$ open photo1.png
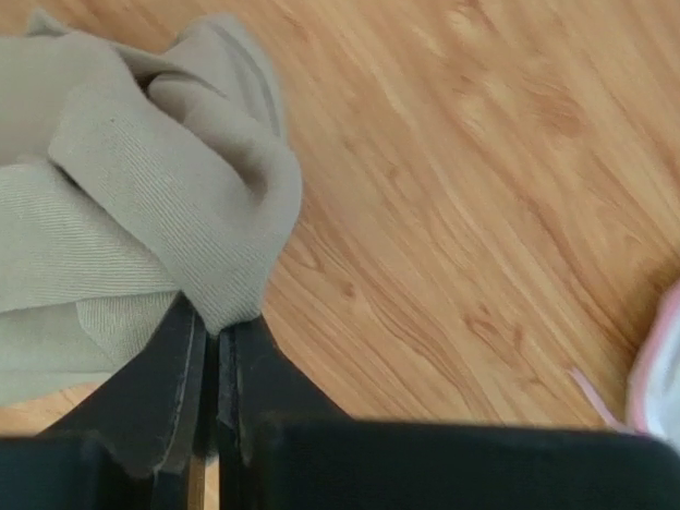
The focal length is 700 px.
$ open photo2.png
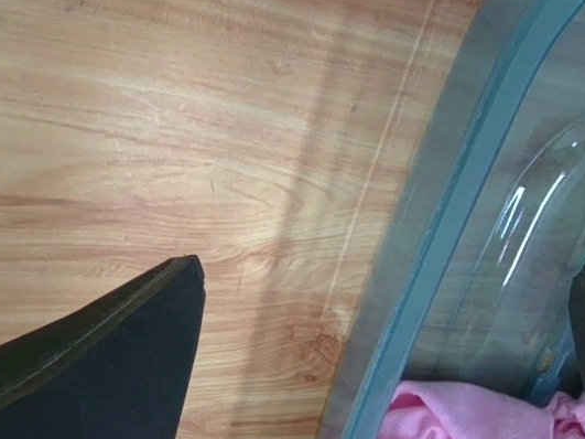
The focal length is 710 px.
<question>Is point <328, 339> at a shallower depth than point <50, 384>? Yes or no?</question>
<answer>No</answer>
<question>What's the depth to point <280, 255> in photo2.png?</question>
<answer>25.9 centimetres</answer>
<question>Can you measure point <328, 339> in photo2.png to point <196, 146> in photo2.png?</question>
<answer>10.0 centimetres</answer>
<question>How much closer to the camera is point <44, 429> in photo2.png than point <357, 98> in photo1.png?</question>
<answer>37.3 centimetres</answer>
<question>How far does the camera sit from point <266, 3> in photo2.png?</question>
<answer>21.1 centimetres</answer>
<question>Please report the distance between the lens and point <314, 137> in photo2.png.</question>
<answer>23.7 centimetres</answer>
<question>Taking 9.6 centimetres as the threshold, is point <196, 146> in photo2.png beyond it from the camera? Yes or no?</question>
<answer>Yes</answer>
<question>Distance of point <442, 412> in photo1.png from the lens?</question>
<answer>53.7 centimetres</answer>
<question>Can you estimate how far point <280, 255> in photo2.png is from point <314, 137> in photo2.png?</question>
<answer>4.7 centimetres</answer>
